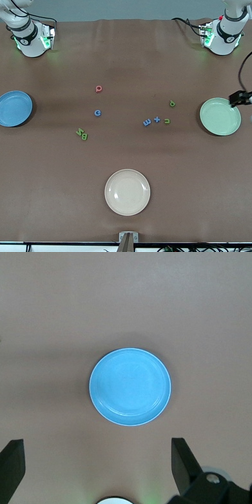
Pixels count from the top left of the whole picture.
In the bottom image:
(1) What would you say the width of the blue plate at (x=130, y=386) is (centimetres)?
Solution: 19.9
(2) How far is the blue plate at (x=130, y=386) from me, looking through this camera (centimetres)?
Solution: 62.6
